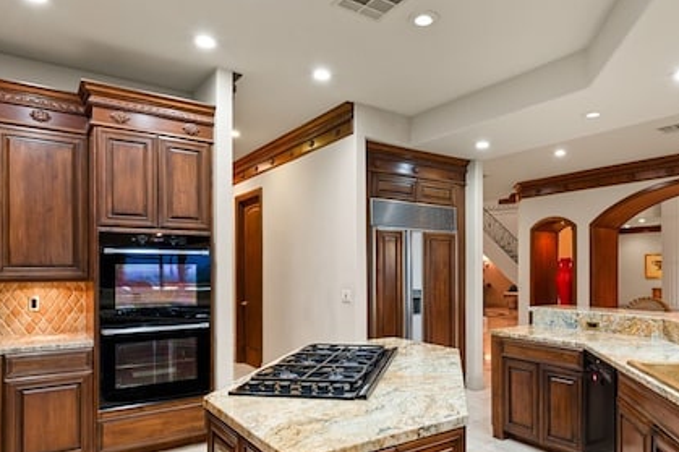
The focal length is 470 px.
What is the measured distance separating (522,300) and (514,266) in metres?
3.72

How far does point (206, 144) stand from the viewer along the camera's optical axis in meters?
3.91

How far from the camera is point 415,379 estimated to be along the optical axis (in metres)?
2.15

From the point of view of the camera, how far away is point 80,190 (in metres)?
3.67

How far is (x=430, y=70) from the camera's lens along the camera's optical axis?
12.4 ft

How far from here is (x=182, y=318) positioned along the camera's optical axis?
144 inches

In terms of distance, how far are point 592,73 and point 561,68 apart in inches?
13.2

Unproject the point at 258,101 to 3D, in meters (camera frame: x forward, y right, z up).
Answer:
(4.58, -0.74, 1.16)

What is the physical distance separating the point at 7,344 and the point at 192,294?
1192 millimetres

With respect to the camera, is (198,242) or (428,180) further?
(428,180)

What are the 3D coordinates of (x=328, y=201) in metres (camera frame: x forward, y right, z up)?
(4.86, -0.10, 0.24)

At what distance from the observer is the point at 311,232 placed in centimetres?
513

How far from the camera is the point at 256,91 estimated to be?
4.34 meters

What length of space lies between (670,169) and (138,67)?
22.0 ft

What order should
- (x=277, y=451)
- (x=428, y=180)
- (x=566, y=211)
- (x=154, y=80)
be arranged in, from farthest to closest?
(x=566, y=211)
(x=428, y=180)
(x=154, y=80)
(x=277, y=451)

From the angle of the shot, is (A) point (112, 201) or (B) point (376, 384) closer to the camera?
(B) point (376, 384)

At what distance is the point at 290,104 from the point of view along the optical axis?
4.63m

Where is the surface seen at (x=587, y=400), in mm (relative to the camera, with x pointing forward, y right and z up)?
(3090, 1728, -1216)

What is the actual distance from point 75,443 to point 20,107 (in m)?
2.36

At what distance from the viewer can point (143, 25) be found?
10.7 feet

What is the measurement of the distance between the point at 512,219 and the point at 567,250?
243cm

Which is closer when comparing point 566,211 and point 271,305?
point 271,305

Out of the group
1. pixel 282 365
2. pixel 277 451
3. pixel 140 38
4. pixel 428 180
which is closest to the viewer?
pixel 277 451
